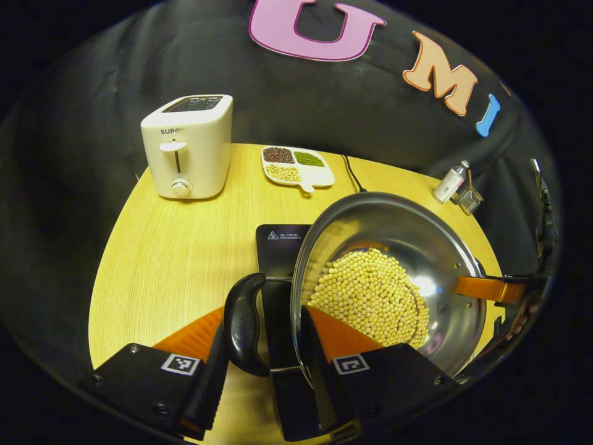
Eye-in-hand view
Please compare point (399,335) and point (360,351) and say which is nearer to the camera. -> Comparing point (399,335) and point (360,351), the smaller distance from the camera belongs to point (360,351).
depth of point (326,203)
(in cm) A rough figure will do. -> From the lens, point (326,203) is about 38 centimeters away.
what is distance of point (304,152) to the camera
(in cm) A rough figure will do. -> The depth of point (304,152) is 47 centimeters.
